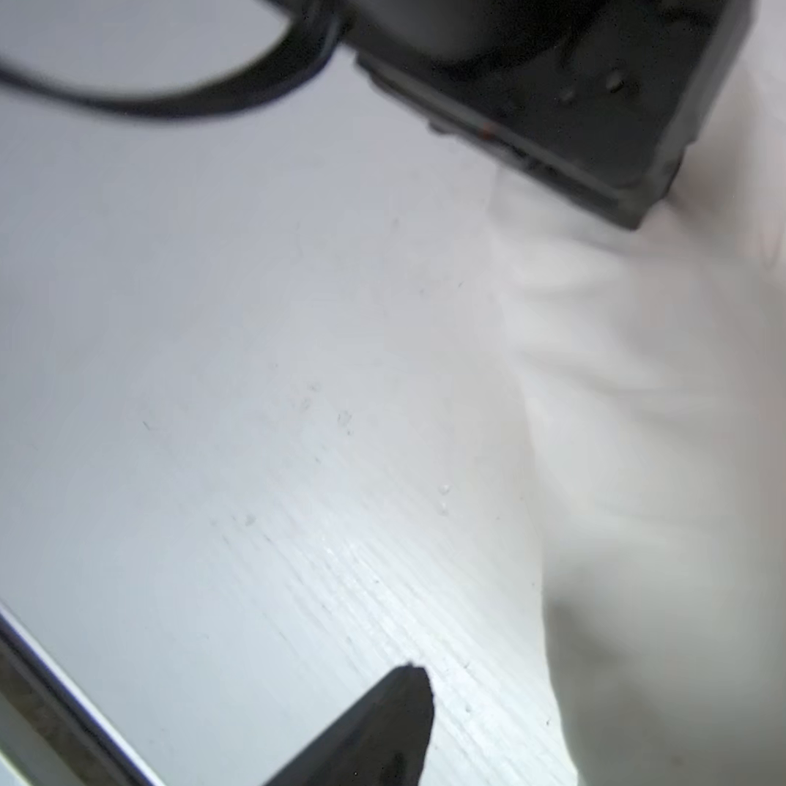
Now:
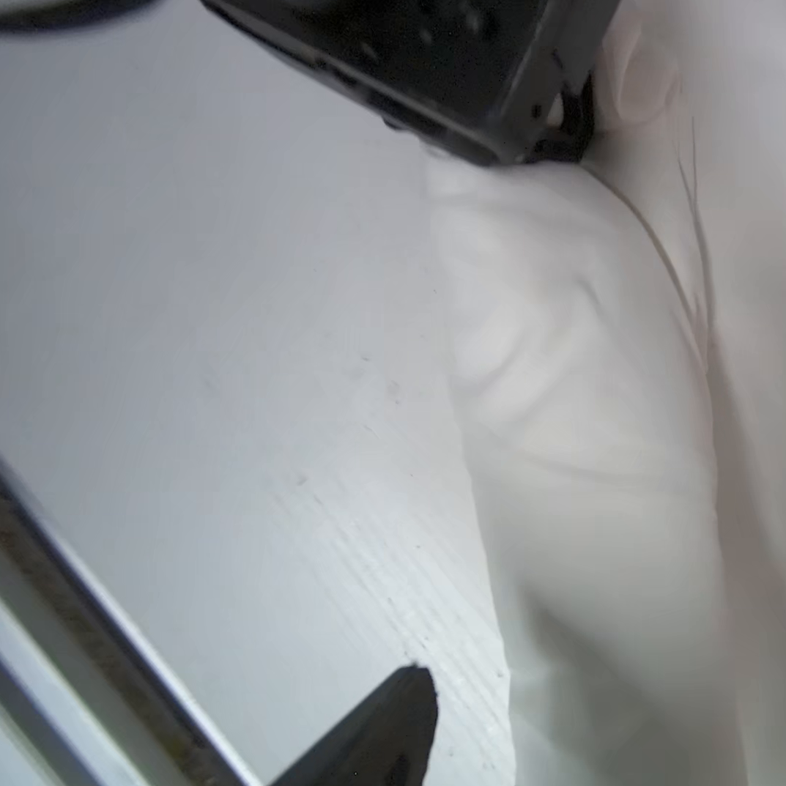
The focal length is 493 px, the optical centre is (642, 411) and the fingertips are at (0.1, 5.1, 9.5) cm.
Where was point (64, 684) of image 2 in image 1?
[1, 754]
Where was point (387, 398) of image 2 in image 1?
[339, 428]
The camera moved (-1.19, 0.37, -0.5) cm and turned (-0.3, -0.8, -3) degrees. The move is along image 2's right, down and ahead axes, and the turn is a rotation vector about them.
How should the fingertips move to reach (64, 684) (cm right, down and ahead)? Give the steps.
Same point in image 1: (1, 754)
Lens distortion: small
Without the rotation = (1, 754) rotated by (0.3, 0.8, 3) degrees = (5, 711)
Shift in x = 5 − 64 = -59 px
Pixels from centre = 5 − 642 = -637 px
Depth = (focal length × move right − pixels from centre × move ahead) ÷ shift = (493 × (-1.19) − (-637) × (-0.5)) ÷ (-59) = (-586.67 − 318.5) ÷ (-59) = -905.17 ÷ (-59) = 15.3 cm
Right of the camera ≈ -18.0 cm
Down from the camera ≈ 7.9 cm
Offset = (right, down, depth) − fingertips = (-18.0, 7.9, 15.3) − (0.1, 5.1, 9.5) = (-18.1, 2.8, 5.8) cm
Would the fingertips close on that exact spot? no
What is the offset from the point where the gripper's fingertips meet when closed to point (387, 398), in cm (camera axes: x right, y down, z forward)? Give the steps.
Same point in image 1: (339, 428)
Lens distortion: small
Without the rotation = (339, 428) rotated by (0.3, 0.8, 3) degrees = (348, 410)
Shift in x = 348 − 387 = -39 px
Pixels from centre = 348 − 642 = -294 px
Depth = (focal length × move right − pixels from centre × move ahead) ÷ shift = (493 × (-1.19) − (-294) × (-0.5)) ÷ (-39) = (-586.67 − 147) ÷ (-39) = -733.67 ÷ (-39) = 18.8 cm
Right of the camera = (x − centre x) × depth ÷ focal length = (387 − 642) × 18.8 ÷ 493 = -9.7 cm
Down from the camera = (y − centre y) × depth ÷ focal length = (398 − 411) × 18.8 ÷ 493 = -0.5 cm
Offset = (right, down, depth) − fingertips = (-9.7, -0.5, 18.8) − (0.1, 5.1, 9.5) = (-9.8, -5.6, 9.3) cm
Would the fingertips close on that exact spot? no
